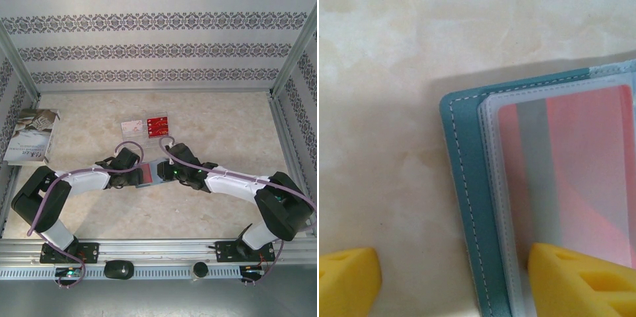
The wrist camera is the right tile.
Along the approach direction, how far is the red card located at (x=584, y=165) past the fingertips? about 14 millimetres
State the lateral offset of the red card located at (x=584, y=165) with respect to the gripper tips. 48 millimetres to the right
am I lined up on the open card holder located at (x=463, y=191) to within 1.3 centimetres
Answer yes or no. no
